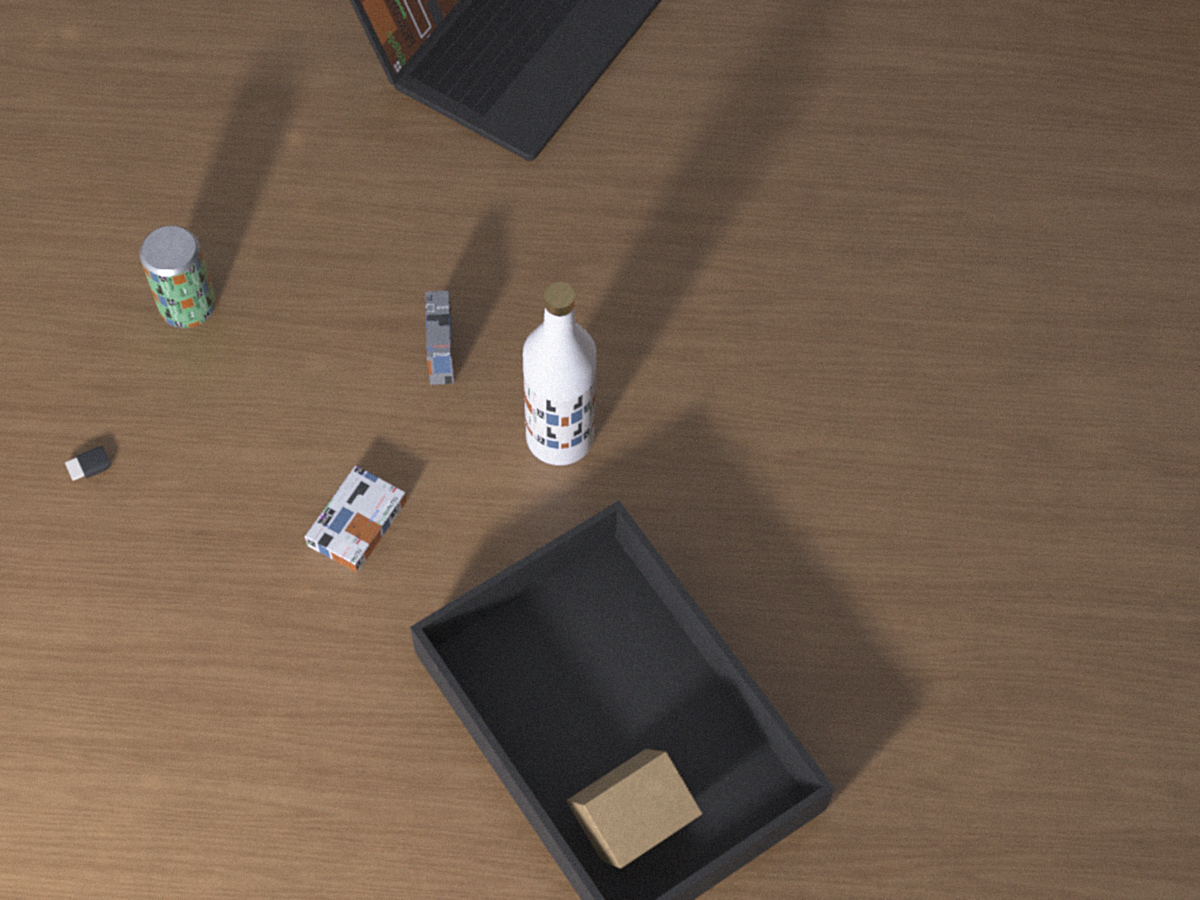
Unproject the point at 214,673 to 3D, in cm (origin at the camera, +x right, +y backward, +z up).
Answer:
(-40.6, -206.9, -23.6)

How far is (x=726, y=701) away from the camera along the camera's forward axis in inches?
81.16

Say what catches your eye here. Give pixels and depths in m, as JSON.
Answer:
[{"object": "box", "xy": [356, 519], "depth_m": 2.125}]

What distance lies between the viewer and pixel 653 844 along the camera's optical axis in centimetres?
192.2

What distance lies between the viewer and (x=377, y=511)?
2.130 m

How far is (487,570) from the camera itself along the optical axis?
212.8cm

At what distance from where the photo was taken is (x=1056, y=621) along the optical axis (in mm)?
2112

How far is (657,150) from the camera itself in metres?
2.381

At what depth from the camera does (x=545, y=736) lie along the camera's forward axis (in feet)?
6.696

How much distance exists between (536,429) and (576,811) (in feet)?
1.384

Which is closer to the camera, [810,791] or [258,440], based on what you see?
[810,791]

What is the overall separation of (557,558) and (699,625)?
0.171m

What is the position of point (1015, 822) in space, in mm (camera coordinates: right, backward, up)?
(426, -2011, -382)

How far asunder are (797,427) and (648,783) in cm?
48.6

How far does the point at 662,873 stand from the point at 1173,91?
117.7 centimetres

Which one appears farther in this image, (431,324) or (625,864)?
(431,324)

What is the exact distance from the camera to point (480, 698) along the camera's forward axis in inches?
81.04

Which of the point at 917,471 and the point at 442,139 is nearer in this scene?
the point at 917,471
